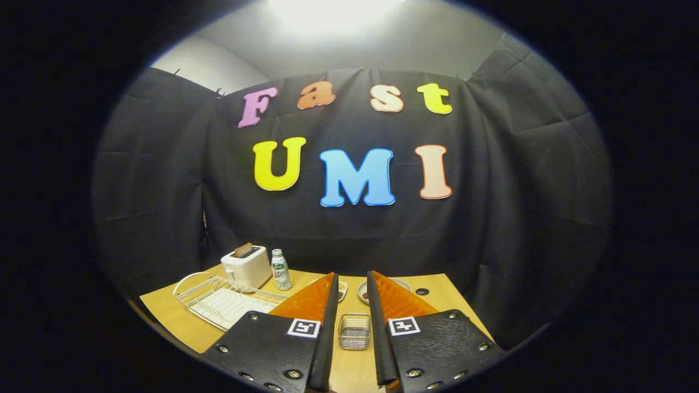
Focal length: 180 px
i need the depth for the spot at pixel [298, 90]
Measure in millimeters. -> 839
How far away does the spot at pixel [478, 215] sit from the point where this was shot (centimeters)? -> 76.0
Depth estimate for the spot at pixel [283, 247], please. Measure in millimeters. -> 851
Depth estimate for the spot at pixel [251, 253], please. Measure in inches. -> 23.9
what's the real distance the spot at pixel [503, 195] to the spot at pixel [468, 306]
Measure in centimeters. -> 61.9
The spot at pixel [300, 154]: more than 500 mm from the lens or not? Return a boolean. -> True
